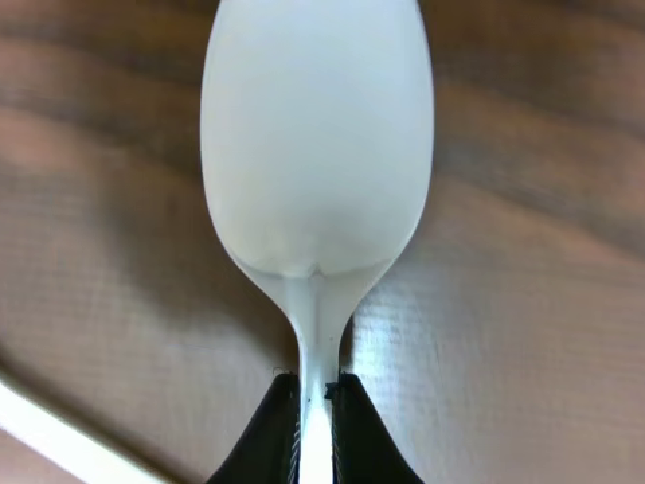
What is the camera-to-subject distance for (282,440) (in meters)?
0.064

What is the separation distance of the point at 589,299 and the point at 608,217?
1.9 cm

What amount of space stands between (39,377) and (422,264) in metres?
0.090

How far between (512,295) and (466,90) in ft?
0.143

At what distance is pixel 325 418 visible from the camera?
0.311ft

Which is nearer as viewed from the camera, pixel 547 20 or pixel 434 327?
pixel 547 20

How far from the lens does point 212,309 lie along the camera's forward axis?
0.296 ft

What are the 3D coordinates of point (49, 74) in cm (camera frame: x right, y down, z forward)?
(-4.3, -2.7, 6.7)

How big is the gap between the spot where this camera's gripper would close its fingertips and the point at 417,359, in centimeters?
2.6

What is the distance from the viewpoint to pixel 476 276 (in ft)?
0.290

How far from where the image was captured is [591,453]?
11.7 cm

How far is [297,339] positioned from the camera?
8.9 cm

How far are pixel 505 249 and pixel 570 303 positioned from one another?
0.069 ft

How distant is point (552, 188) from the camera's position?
8.0cm

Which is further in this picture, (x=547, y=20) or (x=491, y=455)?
(x=491, y=455)

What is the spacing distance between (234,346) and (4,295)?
4.8 cm

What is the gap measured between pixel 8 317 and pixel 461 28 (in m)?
0.103

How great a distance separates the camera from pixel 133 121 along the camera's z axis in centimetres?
7.1

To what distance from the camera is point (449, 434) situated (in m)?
0.111

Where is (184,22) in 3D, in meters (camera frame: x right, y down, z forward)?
(-0.021, -0.033, 0.065)

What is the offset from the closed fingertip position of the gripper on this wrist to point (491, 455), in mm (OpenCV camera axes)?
(48, 23, 21)

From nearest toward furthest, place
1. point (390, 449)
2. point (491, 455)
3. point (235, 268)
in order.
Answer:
point (390, 449), point (235, 268), point (491, 455)

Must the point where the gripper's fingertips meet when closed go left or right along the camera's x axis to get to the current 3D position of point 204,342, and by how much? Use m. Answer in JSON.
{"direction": "left", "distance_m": 0.022}

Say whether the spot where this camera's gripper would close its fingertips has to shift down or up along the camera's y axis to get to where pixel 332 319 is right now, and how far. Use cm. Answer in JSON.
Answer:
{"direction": "up", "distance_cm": 1.9}

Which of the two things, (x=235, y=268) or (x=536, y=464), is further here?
(x=536, y=464)

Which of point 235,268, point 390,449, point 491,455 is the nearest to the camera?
point 390,449

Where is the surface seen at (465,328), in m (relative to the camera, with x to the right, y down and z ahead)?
(0.031, 0.019, 0.095)
